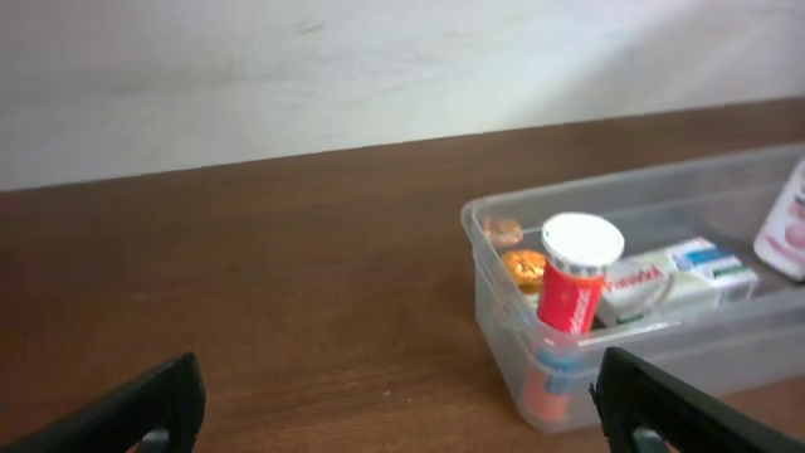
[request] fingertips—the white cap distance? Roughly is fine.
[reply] About 5 in straight-line.
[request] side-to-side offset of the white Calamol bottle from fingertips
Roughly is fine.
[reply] For the white Calamol bottle: 12 in to the right.
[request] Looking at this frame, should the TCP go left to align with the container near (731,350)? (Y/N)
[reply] N
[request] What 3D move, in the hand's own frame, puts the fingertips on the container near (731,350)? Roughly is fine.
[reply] Measured from the fingertips in the end effector's frame, the container near (731,350) lies 7 in to the right, 3 in down and 4 in forward.
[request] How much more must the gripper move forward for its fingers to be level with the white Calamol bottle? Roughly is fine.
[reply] About 9 in along the axis.
